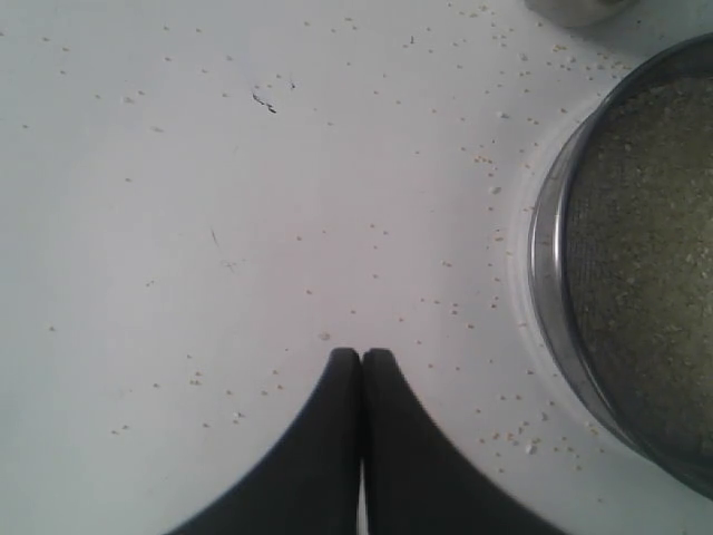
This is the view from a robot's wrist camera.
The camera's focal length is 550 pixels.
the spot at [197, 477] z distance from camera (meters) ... 0.245
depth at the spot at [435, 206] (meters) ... 0.273
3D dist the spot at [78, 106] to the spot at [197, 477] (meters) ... 0.181
